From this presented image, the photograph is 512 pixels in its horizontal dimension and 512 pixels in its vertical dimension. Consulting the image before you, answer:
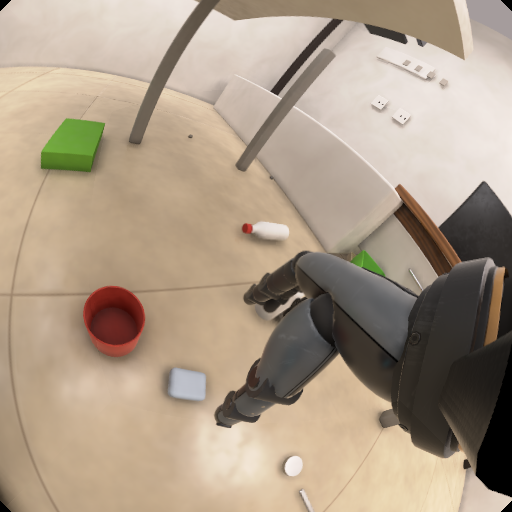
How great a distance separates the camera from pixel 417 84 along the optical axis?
1.036 m

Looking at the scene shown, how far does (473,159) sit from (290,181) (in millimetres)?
1446

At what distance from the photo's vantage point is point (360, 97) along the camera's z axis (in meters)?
1.476

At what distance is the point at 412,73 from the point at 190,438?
258.1 centimetres

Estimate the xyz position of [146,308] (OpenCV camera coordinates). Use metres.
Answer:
(-0.197, 0.094, 0.341)

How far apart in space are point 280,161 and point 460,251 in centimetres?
116.2

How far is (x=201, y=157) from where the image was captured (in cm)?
84.6

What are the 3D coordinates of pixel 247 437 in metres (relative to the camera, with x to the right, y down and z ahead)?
(-0.015, 0.318, 0.279)

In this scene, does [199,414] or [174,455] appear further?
[199,414]

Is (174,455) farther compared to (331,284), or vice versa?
(174,455)

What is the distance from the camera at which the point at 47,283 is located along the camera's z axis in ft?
0.785

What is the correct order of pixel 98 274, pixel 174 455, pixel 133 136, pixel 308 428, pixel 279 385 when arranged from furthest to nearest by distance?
pixel 133 136
pixel 308 428
pixel 98 274
pixel 174 455
pixel 279 385

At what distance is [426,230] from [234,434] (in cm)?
105.7

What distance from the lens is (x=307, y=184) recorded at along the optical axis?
0.991m

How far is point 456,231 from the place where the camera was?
0.812 meters

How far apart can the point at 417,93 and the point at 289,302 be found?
2.082 metres

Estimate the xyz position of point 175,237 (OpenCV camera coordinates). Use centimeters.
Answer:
(-19.4, -4.5, 48.7)

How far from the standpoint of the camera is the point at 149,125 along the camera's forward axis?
0.790 metres

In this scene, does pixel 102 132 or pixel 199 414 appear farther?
pixel 102 132

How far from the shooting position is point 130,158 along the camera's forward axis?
568mm

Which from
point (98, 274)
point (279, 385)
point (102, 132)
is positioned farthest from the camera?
point (102, 132)

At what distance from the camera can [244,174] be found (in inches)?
38.48

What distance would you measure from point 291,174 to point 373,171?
44.6 cm
